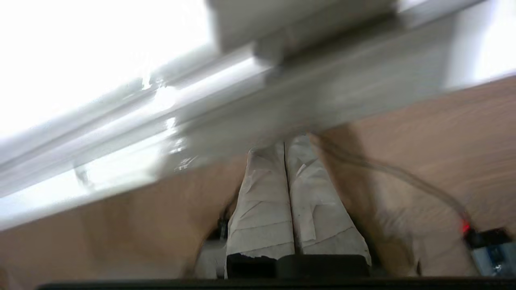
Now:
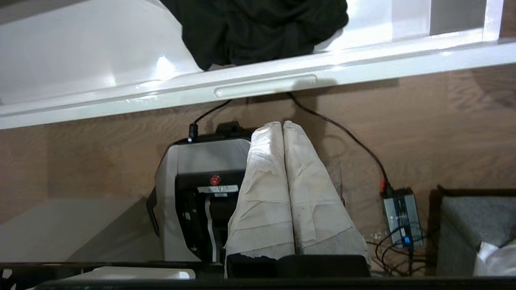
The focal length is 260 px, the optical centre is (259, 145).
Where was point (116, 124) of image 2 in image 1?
[142, 195]
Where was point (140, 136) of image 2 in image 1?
[170, 204]
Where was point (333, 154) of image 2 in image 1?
[393, 201]
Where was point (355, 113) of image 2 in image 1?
[417, 153]
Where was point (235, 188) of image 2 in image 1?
hidden
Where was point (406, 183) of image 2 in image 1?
[501, 222]
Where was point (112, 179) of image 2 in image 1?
[153, 245]
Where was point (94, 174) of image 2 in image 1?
[134, 242]
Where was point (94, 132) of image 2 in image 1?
[124, 205]
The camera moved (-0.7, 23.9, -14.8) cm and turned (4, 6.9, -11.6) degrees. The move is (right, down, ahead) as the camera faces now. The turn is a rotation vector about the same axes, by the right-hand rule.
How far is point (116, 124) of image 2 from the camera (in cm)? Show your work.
Match in image 1: (142, 195)
Lens distortion: small
Corrected for the turn = (142, 195) rotated by (-4, -6.9, 11.6) degrees = (90, 188)
Parallax in y = 188 − 124 = 64 px
Pixels from centre = 188 − 145 = 43 px
Depth = (focal length × move down − pixels from centre × move ahead) / parallax = (260 × 23.9 − 43 × (-14.8)) / 64 = (6214 − (-636.4)) / 64 = 6850.4 / 64 = 107.0 cm
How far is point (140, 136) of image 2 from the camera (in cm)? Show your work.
Match in image 1: (170, 204)
Lens distortion: small
Corrected for the turn = (170, 204) rotated by (-4, -6.9, 11.6) degrees = (119, 203)
Parallax in y = 203 − 136 = 67 px
Pixels from centre = 203 − 145 = 58 px
Depth = (focal length × move down − pixels from centre × move ahead) / parallax = (260 × 23.9 − 58 × (-14.8)) / 67 = (6214 − (-858.4)) / 67 = 7072.4 / 67 = 105.6 cm
